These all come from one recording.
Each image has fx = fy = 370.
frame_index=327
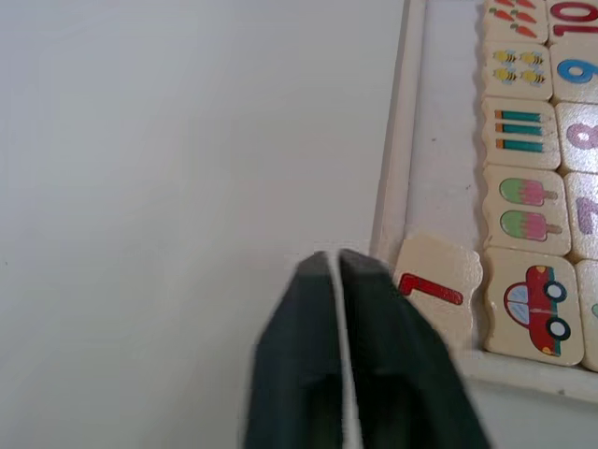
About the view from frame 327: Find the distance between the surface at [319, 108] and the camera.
Maybe 16.6 cm.

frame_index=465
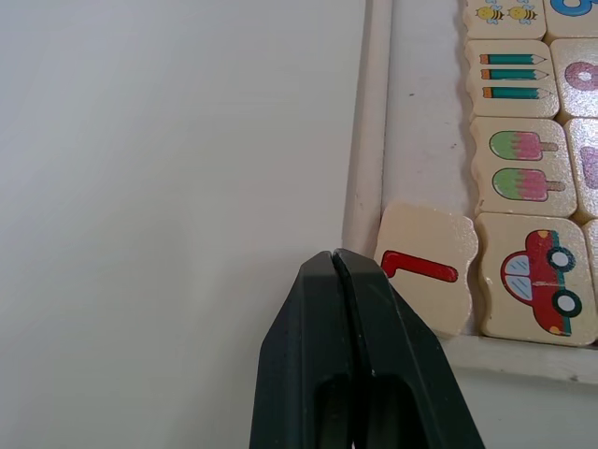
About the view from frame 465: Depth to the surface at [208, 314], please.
Close to 10.6 cm.

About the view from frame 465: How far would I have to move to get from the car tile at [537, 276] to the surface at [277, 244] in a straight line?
Estimated: 7.2 cm.

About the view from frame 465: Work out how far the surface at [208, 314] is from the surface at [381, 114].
Estimated: 8.6 cm.

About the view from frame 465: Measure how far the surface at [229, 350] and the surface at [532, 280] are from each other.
Roughly 8.3 cm.

